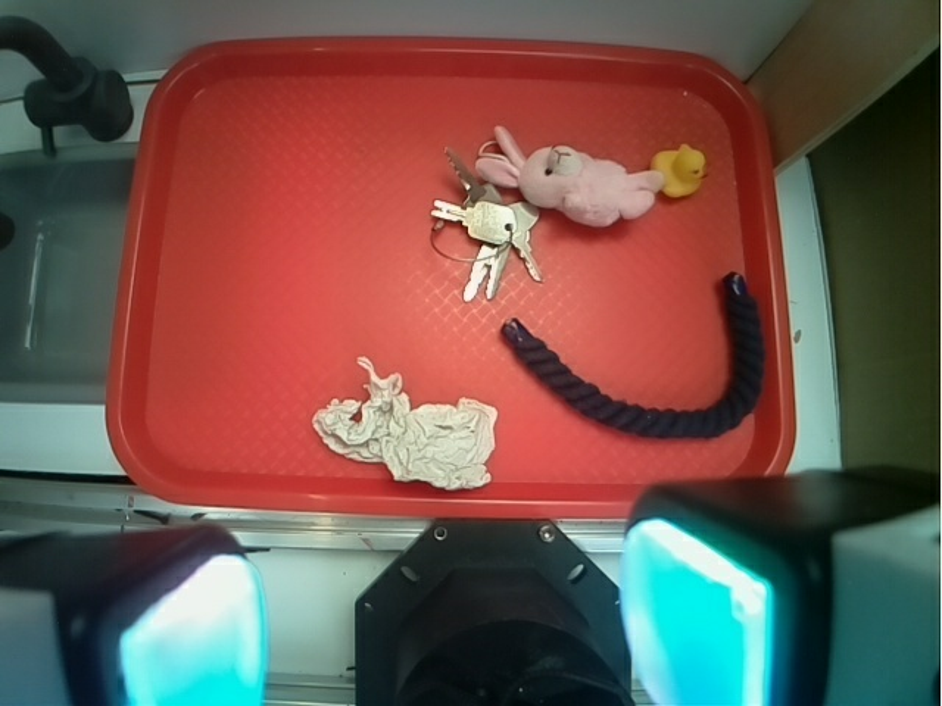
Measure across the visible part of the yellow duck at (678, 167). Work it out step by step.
True size: about 3.0 cm
Endpoints: (673, 150), (688, 195)
Apparent size = sqrt((688 - 673)^2 + (195 - 150)^2) = 47 px
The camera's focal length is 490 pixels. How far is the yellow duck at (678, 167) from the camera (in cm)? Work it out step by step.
Distance from the camera = focal length * true size / apparent size = 490 * 3.0 / 47 = 31.3 cm
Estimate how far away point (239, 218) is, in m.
0.323
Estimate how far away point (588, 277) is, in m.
0.321
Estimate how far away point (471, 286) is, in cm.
31.9
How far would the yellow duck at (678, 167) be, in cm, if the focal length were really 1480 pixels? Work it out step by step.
Distance from the camera = focal length * true size / apparent size = 1480 * 3.0 / 47 = 94.5 cm
